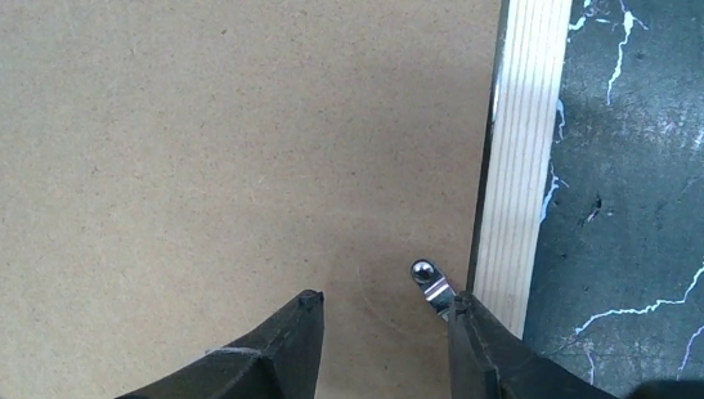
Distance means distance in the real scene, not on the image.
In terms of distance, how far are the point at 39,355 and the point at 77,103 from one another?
89 mm

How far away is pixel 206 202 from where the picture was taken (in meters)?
0.18

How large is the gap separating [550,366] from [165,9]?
0.15 metres

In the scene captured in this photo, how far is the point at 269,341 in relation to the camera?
0.342 feet

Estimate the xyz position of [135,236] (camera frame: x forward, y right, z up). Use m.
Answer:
(0.186, -0.069, -0.012)

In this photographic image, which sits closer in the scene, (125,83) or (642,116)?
(642,116)

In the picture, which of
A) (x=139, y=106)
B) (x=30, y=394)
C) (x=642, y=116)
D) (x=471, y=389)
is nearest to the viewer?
(x=471, y=389)

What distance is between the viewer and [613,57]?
0.15 meters

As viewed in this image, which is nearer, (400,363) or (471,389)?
(471,389)

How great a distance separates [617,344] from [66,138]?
0.604ft

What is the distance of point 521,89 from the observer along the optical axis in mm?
153

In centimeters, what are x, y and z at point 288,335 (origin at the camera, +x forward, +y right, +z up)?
(10.8, -1.2, -2.6)

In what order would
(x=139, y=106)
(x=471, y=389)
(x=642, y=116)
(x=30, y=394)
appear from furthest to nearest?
(x=30, y=394), (x=139, y=106), (x=642, y=116), (x=471, y=389)

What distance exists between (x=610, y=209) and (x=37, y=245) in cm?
18.4

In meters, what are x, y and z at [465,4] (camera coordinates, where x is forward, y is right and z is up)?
(0.153, 0.031, 0.053)

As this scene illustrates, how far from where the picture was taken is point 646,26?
148 millimetres

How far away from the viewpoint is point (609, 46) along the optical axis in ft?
0.50

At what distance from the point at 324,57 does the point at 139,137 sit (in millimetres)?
65

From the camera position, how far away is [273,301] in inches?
6.99

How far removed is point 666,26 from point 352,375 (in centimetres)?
13.7

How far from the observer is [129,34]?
17.9cm

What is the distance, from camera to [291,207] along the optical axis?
6.77 inches

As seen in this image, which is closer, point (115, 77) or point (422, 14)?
point (422, 14)
